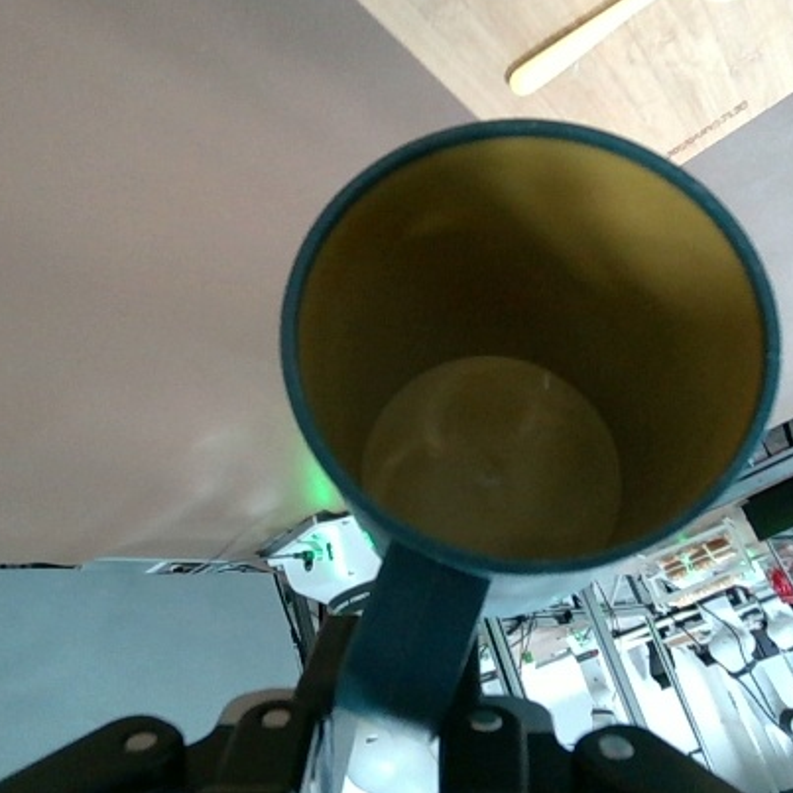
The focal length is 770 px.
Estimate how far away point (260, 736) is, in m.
0.113
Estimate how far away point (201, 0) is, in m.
0.393
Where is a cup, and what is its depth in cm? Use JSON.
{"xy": [530, 317], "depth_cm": 17.1}
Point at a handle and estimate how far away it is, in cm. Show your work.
Position in the image: (412, 638)
Edge pixels: (361, 622), (465, 663)
Span in pixels = √((465 − 361)² + (663 − 622)²) = 112 px
Actual span ≈ 1.7 cm
Distance from the camera = focal length × actual span ÷ span in pixels = 770 × 1.7 ÷ 112 = 11.7 cm
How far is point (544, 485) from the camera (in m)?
0.180
